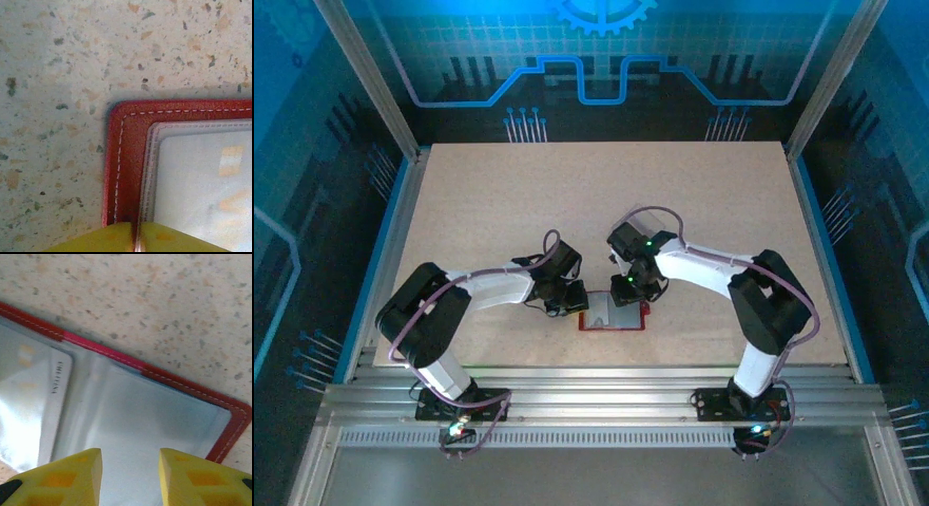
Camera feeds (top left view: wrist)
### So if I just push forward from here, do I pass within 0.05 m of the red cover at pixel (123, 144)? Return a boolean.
true

